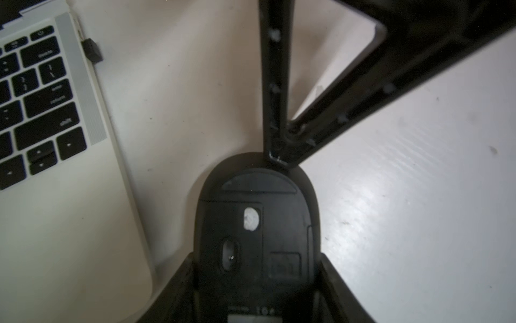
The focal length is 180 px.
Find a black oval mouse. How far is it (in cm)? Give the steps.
Position in the image: (256, 224)
Opposite edges: (194, 237), (319, 237)
Size in pixels = 319 - 194 = 125 px
Physical size ≈ 6.1 cm
Depth = focal length × physical size / size in pixels = 180 × 6.1 / 125 = 8.8 cm
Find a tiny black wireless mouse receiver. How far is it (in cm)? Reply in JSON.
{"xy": [92, 50], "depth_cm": 13.4}
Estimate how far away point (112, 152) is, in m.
0.119
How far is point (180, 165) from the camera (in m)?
0.119
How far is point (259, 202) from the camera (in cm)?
9.0
